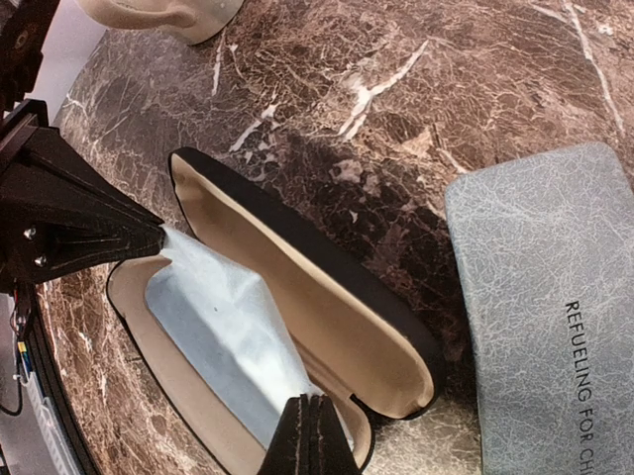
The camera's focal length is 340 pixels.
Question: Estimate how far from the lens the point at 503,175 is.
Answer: Roughly 3.7 in.

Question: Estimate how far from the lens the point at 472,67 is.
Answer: Roughly 5.4 in.

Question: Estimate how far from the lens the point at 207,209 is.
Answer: Roughly 6.9 in.

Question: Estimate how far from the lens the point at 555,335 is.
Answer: Roughly 3.1 in.

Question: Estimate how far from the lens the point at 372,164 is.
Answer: Roughly 6.0 in.

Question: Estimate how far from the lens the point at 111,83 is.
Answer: Roughly 12.5 in.

